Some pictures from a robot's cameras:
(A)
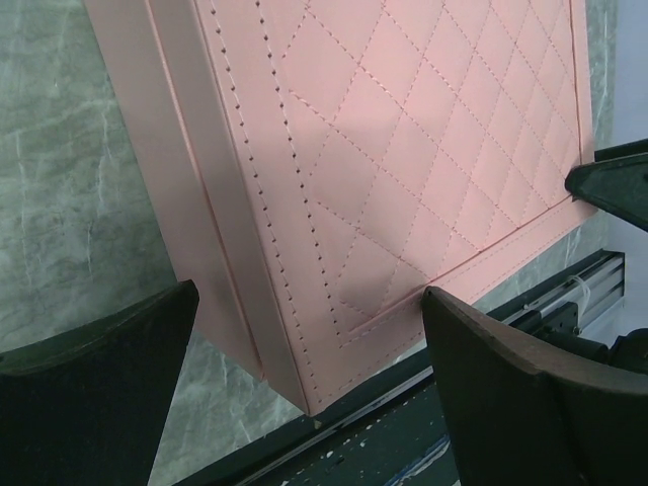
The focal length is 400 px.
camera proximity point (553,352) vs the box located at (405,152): point (553,352)
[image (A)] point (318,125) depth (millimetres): 117
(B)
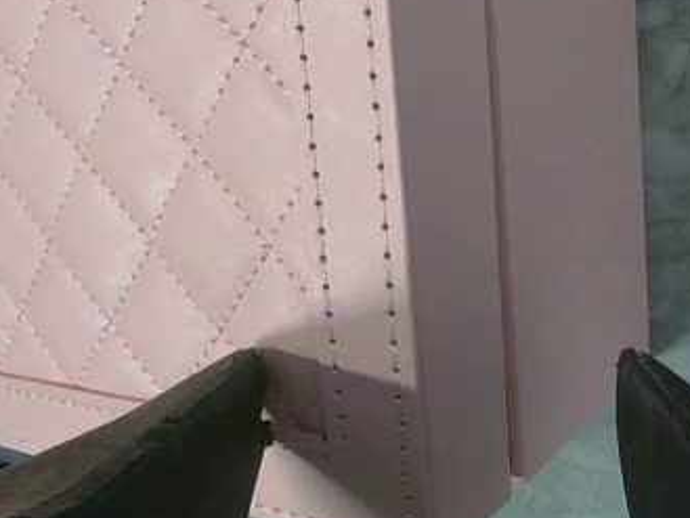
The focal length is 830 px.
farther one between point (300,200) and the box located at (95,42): box located at (95,42)
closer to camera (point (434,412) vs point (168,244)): point (434,412)
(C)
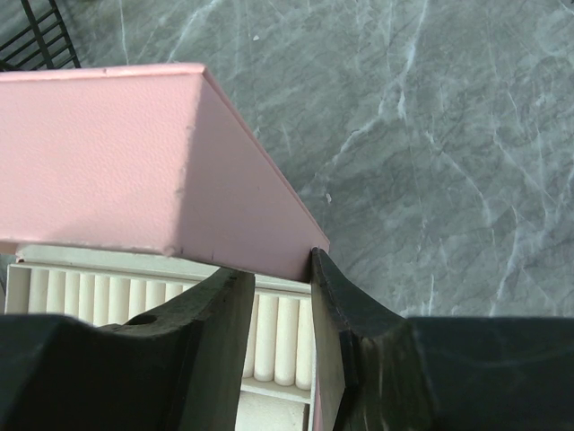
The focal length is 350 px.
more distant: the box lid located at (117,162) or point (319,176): point (319,176)
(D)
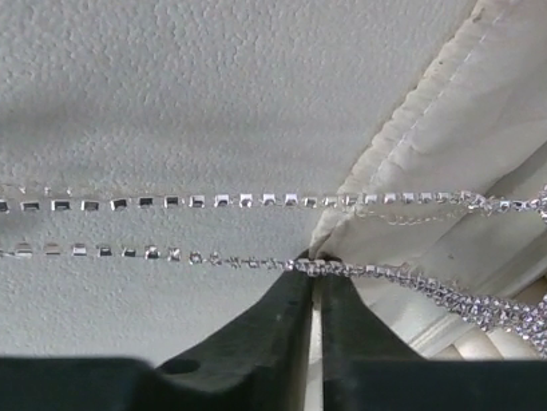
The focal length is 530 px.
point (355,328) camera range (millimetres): 91
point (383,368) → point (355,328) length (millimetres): 59
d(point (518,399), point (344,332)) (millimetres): 60
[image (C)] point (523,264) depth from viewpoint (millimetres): 256
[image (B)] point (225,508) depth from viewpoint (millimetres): 126
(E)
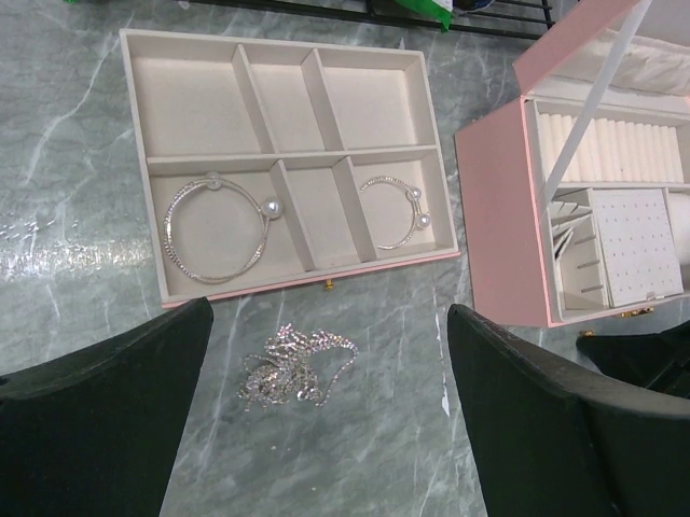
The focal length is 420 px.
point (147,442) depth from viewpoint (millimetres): 104
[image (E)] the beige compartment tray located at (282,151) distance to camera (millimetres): 307
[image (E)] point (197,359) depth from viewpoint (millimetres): 139
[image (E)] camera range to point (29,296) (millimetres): 240
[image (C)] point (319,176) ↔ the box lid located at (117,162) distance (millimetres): 237
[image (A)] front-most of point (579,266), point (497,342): point (497,342)
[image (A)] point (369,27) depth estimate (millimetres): 127
